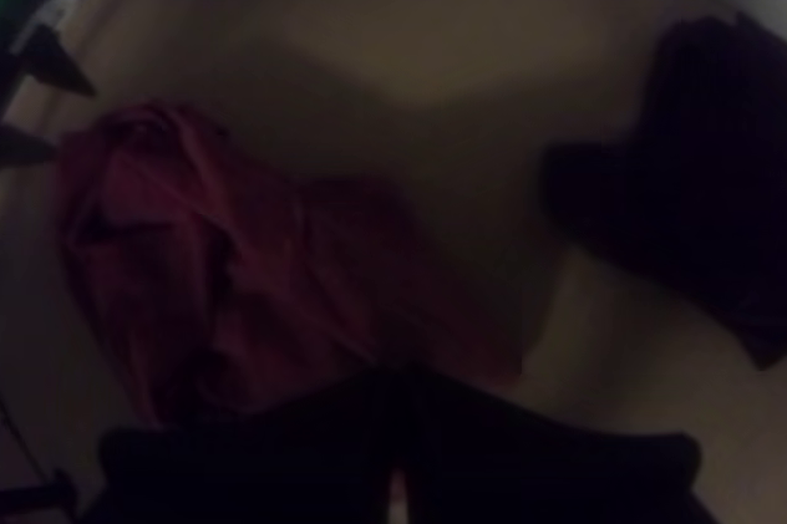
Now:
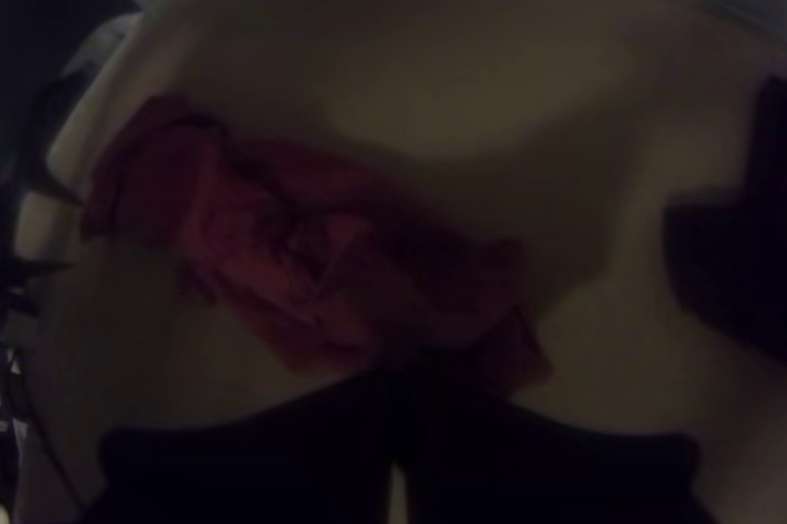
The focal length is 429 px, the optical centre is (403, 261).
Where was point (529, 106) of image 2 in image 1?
[421, 60]
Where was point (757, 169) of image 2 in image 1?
[652, 112]
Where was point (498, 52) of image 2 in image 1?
[397, 12]
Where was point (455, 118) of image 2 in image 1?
[351, 76]
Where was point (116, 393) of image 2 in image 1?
[63, 357]
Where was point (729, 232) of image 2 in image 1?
[614, 170]
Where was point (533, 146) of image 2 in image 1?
[422, 97]
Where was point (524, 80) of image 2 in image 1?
[419, 36]
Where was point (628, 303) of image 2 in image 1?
[509, 239]
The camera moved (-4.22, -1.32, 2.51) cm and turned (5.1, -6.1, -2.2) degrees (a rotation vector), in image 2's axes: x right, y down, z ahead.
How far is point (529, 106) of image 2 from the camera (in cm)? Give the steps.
Same point in image 1: (421, 60)
Lens distortion: too large to triangulate
Depth by eye ≈ 30.8 cm
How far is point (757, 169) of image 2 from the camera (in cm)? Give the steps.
Same point in image 1: (652, 112)
Lens distortion: too large to triangulate
Depth by eye ≈ 22.6 cm
